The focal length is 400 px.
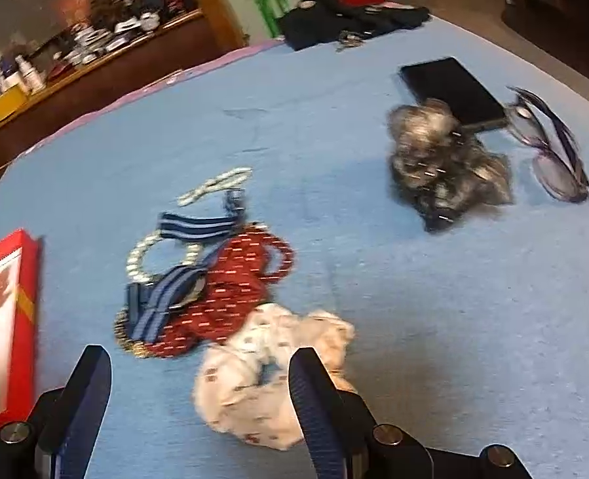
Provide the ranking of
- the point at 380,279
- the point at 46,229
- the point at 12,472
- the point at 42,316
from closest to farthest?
the point at 12,472
the point at 380,279
the point at 42,316
the point at 46,229

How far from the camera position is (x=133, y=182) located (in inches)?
17.89

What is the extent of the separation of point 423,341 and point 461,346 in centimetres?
2.3

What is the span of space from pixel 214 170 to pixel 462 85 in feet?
0.946

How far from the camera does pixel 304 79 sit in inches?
20.63

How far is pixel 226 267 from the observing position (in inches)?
9.97

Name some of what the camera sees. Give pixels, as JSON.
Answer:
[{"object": "white scrunchie", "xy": [272, 381]}]

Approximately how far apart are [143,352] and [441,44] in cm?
53.0

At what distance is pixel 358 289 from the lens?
258 mm

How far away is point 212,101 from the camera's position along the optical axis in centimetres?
56.2

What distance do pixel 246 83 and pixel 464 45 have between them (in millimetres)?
326

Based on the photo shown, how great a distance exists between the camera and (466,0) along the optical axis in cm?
288.4

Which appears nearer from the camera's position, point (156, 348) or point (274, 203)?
point (156, 348)

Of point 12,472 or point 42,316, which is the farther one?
point 42,316

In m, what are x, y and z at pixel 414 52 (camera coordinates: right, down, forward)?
(0.176, -0.250, 0.494)

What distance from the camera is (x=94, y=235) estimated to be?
396mm

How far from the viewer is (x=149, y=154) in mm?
497

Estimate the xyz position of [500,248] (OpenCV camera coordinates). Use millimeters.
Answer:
(141, 5, 246)
